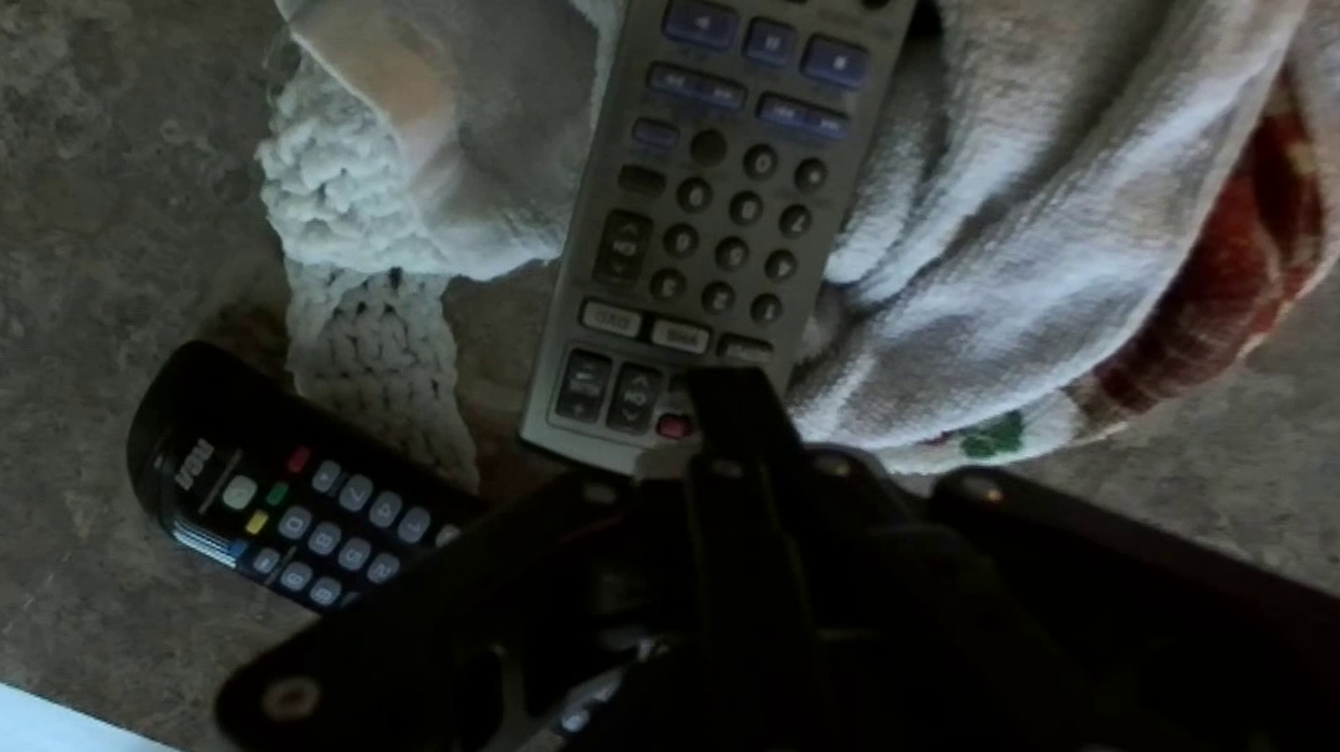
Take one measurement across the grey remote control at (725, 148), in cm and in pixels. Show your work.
Actual size ≈ 4.9 cm
Endpoints: (601, 115), (856, 184)
Size in pixels = √((856 - 601)² + (184 - 115)²) = 264 px
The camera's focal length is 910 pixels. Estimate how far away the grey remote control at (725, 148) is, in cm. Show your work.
Depth = focal length × actual size / size in pixels = 910 × 4.9 / 264 = 16.9 cm
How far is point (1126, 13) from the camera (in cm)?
16.4
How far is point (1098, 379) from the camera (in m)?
0.192
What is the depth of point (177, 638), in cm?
27.8
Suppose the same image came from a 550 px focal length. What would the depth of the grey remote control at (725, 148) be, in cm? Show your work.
Depth = focal length × actual size / size in pixels = 550 × 4.9 / 264 = 10.2 cm
